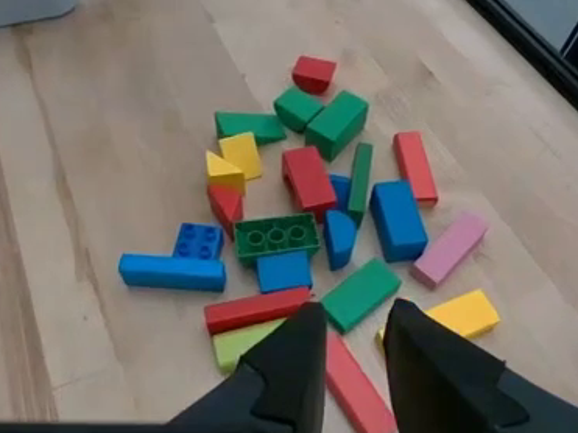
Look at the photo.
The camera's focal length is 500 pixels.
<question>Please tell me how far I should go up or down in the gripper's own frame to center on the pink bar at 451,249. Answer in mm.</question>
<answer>100mm down</answer>
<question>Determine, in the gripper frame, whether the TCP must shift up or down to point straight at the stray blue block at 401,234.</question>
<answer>down</answer>
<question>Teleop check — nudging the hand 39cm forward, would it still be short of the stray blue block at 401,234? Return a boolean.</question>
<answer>false</answer>
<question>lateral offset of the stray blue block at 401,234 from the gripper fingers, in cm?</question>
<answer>5.7cm right</answer>
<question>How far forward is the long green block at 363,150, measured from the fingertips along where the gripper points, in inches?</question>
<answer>approximately 13.5in</answer>
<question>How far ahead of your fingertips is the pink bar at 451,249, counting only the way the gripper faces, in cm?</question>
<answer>approximately 27.7cm</answer>
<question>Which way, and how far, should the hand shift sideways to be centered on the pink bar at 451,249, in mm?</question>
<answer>100mm right</answer>
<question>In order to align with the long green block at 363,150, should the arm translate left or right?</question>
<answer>right</answer>
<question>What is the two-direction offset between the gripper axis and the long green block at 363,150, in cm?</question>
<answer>3.4cm right / 3.3cm down</answer>
